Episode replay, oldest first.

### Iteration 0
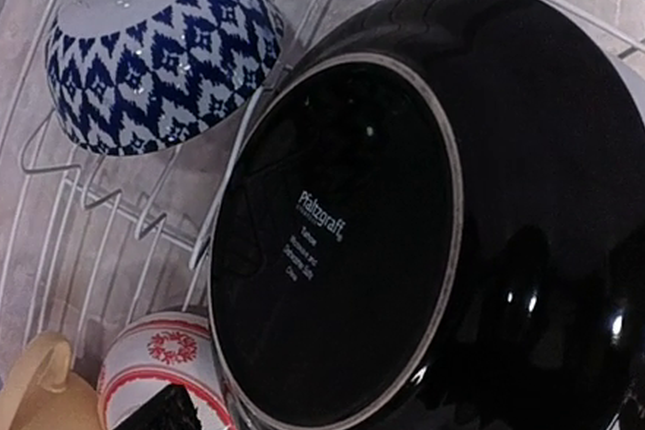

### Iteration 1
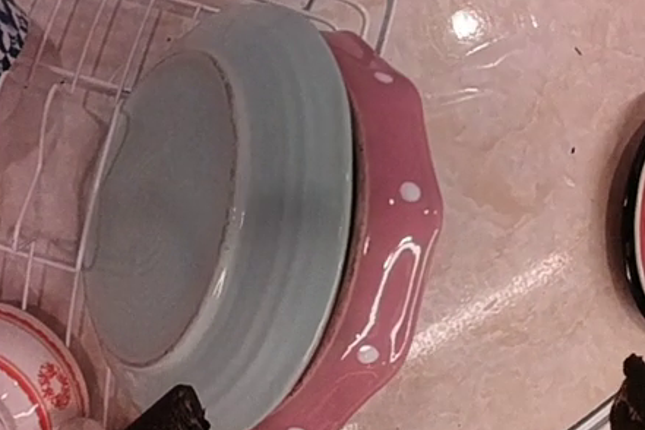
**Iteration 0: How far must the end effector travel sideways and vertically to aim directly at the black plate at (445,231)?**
0.010 meters to the right and 0.012 meters up in the end effector's frame.

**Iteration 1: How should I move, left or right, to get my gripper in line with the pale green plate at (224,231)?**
For the pale green plate at (224,231), it's left.

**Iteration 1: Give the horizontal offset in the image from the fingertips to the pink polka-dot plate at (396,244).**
0.002 meters to the left or so.

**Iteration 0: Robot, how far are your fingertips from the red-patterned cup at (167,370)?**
Looks like 0.183 meters.

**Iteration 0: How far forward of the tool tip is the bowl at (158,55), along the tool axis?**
0.108 meters forward.

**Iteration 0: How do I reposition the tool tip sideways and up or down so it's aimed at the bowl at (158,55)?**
Adjust 0.088 meters to the left and 0.045 meters up.

